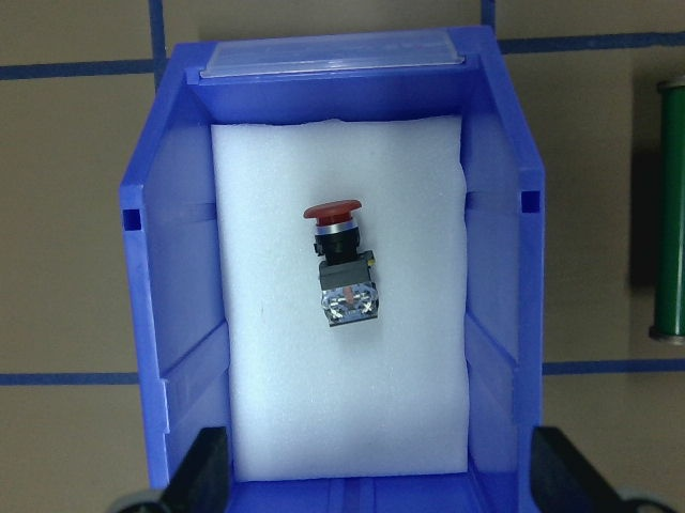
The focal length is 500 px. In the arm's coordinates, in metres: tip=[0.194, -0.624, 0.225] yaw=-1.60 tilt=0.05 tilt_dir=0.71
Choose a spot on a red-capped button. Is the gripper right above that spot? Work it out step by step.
Red-capped button: at (343, 270)
Spot straight below the gripper: (374, 318)
Error right in the image ≈ -0.020 m
Error up in the image ≈ 0.037 m
Image right, in the arm's axes = (cos(yaw), sin(yaw)) = (cos(-1.60), sin(-1.60)) = (-0.029, -1.000)
Image up, in the arm's axes = (-sin(yaw), cos(yaw)) = (1.000, -0.029)
Move = error right * image right + error up * image up = -0.020 * (-0.029, -1.000) + 0.037 * (1.000, -0.029) = (0.038, 0.019) m
Target = tip + move = (0.194, -0.624) + (0.038, 0.019) = (0.232, -0.605) m
Distance to move = sqrt(0.038^2 + 0.019^2) = 0.042 m
Lined up (within 0.02 m)? 0.042 >= 0.02, so no
